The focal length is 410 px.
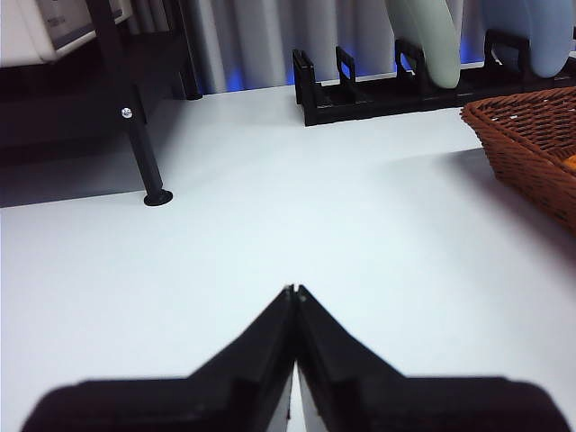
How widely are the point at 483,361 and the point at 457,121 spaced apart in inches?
14.84

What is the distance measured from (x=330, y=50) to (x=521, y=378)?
25.59 inches

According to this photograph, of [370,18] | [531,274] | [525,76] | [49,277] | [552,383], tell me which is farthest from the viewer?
[370,18]

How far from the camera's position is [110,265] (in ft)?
1.077

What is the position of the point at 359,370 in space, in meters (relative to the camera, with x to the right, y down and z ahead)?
(0.013, 0.030, 0.080)

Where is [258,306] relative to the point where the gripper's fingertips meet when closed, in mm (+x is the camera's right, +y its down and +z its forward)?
(-26, 31, 154)

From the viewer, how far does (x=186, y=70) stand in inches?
27.38

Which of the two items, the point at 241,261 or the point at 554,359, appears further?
the point at 241,261

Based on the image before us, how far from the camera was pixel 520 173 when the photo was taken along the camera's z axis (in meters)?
0.342

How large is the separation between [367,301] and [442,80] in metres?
0.393

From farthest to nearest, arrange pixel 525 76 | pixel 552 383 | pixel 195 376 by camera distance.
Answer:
pixel 525 76, pixel 552 383, pixel 195 376

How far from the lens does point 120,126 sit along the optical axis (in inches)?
14.12

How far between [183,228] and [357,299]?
0.176 m

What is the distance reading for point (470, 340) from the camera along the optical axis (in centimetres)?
24.1

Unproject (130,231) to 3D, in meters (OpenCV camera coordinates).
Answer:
(-0.147, 0.014, 0.368)

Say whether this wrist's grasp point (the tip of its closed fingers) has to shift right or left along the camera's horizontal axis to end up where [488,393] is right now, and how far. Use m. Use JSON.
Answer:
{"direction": "right", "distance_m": 0.024}

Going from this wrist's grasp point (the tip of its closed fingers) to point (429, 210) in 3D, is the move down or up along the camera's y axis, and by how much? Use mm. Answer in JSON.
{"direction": "up", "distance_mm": 35}

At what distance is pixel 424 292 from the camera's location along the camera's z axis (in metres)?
0.277

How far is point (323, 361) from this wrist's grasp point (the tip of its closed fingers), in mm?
40

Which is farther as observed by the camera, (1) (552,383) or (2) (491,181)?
(2) (491,181)

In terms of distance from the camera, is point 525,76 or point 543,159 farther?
point 525,76

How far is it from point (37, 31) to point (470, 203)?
0.393 m

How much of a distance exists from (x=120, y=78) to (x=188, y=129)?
249mm

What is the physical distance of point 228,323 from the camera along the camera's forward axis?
266mm

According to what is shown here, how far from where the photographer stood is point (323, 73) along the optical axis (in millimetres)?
765

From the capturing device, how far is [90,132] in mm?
358

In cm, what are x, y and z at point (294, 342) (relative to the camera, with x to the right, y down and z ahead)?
(0.0, 3.4, 11.1)
